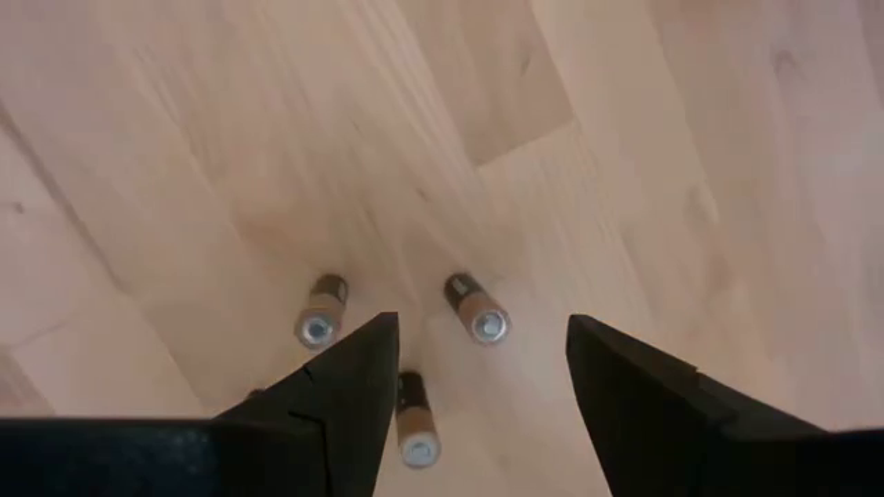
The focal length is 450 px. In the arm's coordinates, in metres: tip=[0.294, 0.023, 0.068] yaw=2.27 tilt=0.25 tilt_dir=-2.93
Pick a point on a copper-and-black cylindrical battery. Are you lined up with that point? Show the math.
Copper-and-black cylindrical battery: at (484, 316)
Going straight down, the gripper lands at: (449, 271)
Error right in the image ≈ 0.005 m
Error up in the image ≈ -0.006 m
Image right, in the arm's axes = (cos(yaw), sin(yaw)) = (cos(2.27), sin(2.27)) = (-0.644, 0.765)
Image up, in the arm's axes = (-sin(yaw), cos(yaw)) = (-0.765, -0.644)
Move = error right × image right + error up × image up = 0.005 × (-0.644, 0.765) + (-0.006) × (-0.765, -0.644) = (0.001, 0.008) m
Goal = tip + move = (0.294, 0.023) + (0.001, 0.008) = (0.295, 0.031) m
Distance to move = √(0.001² + 0.008²) = 0.008 m
Lined up (within 0.02 m)? 0.008 < 0.02, so yes
